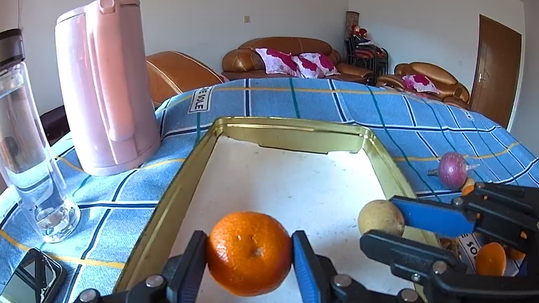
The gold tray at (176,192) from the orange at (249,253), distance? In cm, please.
10.0 centimeters
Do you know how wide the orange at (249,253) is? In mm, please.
41 millimeters
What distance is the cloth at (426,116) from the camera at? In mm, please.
346 millimeters
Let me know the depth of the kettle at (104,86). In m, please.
0.177 meters
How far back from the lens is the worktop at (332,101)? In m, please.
0.363 meters
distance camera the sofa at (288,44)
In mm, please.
2591 millimeters
